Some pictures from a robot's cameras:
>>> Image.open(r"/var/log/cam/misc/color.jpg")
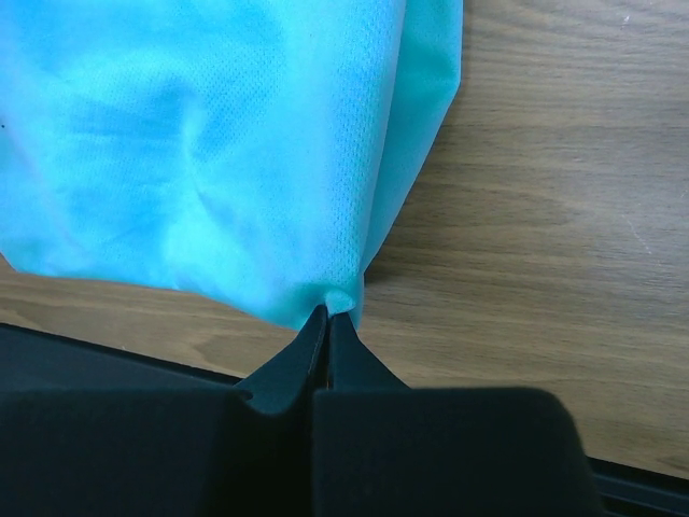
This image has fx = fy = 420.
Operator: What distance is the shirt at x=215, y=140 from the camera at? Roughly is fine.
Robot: 163 mm
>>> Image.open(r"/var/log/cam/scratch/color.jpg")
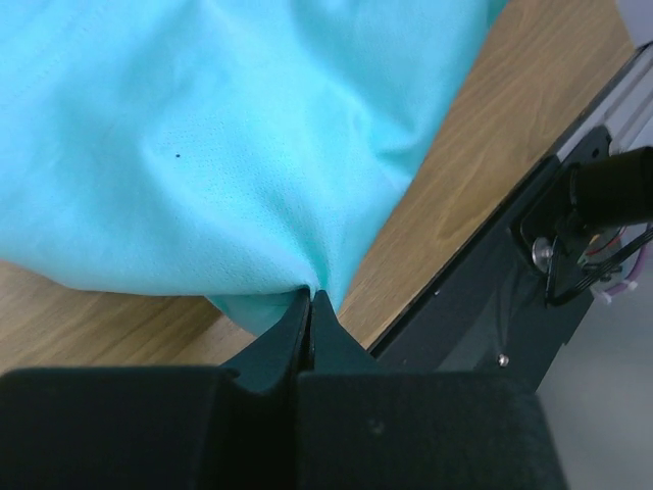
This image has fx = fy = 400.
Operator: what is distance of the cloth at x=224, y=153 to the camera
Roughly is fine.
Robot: 143 mm
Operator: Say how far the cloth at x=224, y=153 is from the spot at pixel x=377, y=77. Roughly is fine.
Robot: 88 mm
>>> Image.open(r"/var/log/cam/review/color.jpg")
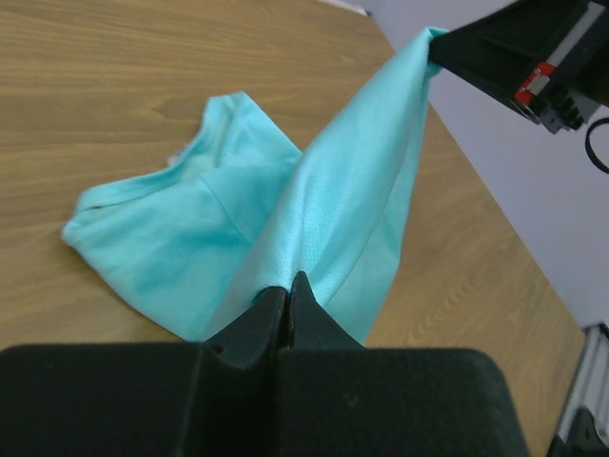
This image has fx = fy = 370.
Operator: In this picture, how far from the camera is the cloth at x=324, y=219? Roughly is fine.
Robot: 162 mm
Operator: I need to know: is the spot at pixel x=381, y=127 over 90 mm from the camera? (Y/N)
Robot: Y
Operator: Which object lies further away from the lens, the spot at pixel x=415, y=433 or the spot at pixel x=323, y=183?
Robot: the spot at pixel x=323, y=183
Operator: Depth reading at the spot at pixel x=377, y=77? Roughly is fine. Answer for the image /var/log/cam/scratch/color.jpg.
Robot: 188 mm
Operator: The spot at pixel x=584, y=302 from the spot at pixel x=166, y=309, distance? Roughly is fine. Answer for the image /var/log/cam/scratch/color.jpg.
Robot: 353 mm
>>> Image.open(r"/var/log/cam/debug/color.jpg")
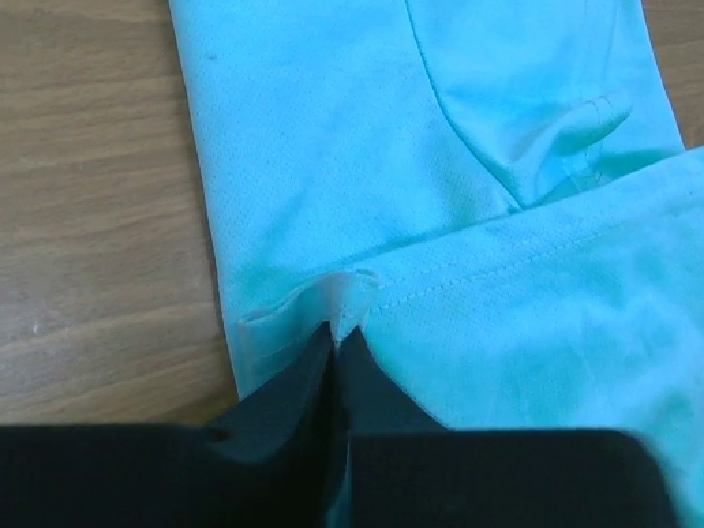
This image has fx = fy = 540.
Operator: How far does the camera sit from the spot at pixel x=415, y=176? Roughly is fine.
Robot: 188 mm
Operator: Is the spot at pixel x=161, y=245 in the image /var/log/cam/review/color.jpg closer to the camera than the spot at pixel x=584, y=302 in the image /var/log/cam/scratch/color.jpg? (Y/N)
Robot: Y
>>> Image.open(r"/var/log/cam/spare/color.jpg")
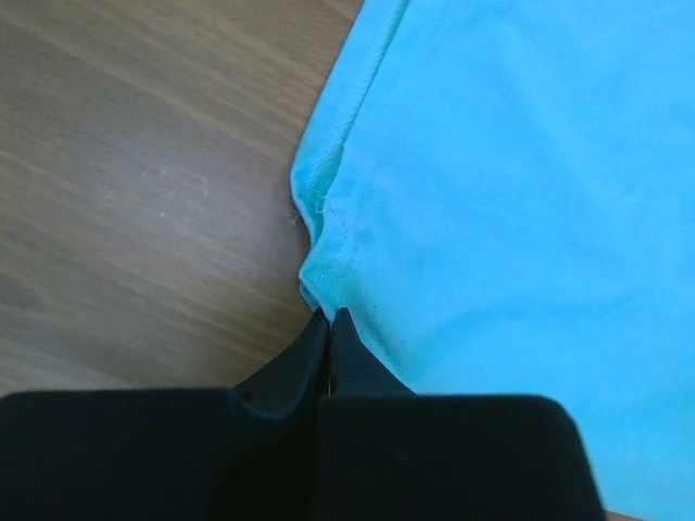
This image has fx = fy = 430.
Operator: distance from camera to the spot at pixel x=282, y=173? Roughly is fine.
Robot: 160 mm
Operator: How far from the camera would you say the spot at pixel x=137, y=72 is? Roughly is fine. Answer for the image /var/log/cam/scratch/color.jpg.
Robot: 154 mm
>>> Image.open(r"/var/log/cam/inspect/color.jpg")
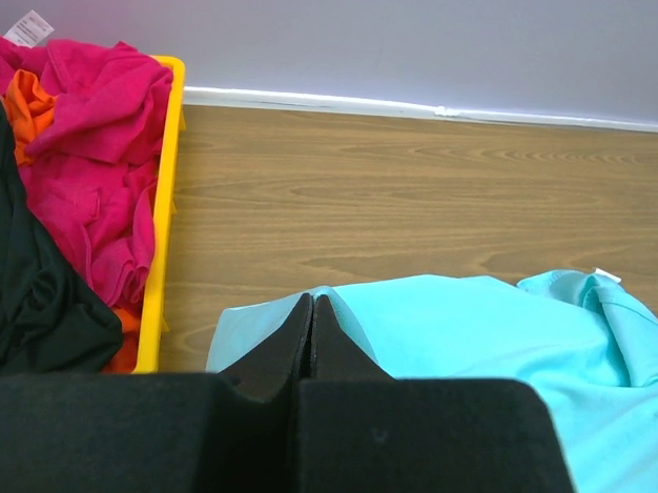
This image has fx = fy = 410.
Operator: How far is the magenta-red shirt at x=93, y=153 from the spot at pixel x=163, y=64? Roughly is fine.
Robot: 146 mm
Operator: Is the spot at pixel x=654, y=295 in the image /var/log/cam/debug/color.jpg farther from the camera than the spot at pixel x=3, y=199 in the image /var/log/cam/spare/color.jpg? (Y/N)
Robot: Y
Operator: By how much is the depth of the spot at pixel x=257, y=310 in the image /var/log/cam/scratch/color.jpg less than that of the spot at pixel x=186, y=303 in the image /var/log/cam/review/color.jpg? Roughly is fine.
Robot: 101 mm
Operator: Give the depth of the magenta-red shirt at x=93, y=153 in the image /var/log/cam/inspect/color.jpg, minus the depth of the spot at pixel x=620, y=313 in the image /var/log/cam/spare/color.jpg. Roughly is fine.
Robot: 177 mm
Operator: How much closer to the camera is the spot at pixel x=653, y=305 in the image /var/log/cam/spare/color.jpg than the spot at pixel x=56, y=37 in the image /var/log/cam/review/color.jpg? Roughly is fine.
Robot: 91 mm
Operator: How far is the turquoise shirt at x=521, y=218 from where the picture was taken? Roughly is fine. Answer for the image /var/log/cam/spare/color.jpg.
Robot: 183 mm
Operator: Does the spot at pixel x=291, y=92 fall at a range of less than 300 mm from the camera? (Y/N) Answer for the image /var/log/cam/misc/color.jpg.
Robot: Y
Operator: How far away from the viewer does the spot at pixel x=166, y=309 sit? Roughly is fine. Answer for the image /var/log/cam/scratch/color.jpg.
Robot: 186 mm
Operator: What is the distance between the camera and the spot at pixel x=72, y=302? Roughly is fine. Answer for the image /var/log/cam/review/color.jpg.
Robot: 212 mm
